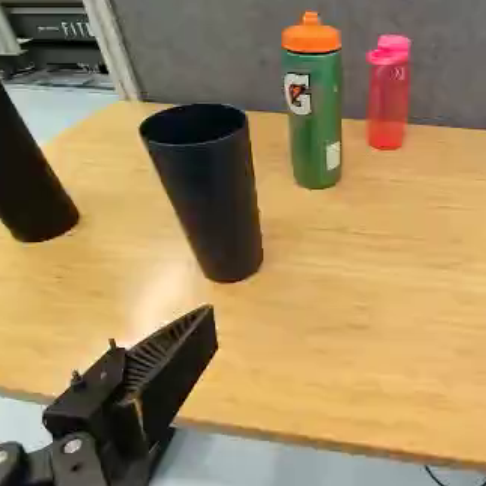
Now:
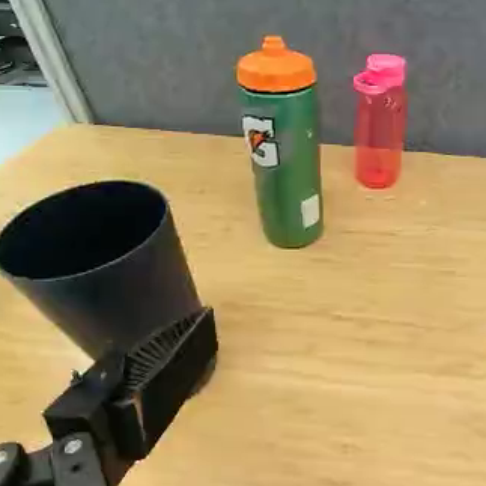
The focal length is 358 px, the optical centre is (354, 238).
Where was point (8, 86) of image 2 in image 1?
[32, 86]
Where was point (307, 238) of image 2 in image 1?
[330, 180]
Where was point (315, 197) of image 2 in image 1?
[337, 145]
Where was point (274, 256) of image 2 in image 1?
[302, 196]
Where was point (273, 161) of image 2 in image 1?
[307, 110]
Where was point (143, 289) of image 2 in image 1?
[231, 168]
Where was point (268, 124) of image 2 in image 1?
[305, 78]
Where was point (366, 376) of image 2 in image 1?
[378, 270]
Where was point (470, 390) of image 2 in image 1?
[457, 280]
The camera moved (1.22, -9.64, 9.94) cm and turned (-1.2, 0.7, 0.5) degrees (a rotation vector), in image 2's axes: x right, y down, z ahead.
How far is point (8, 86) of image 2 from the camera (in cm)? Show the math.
Match in image 1: (32, 86)
Lens distortion: too large to triangulate
Depth ≈ 266.2 cm
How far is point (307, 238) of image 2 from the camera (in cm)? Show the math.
Match in image 1: (330, 180)
Lens distortion: small
With the camera's turn undone = (330, 180) rotated by (1.2, -0.7, -0.5) degrees = (325, 172)
Disparity in y = 172 - 238 = -66 px
Pixels from centre = 172 - 238 = -66 px
Depth = (focal length * move down - pixels from centre * move ahead) / disparity = (358 * (-9.64) - (-66) * 9.94) / (-66) = (-3451.12 - (-656.04)) / (-66) = -2795.08 / (-66) = 42.3 cm
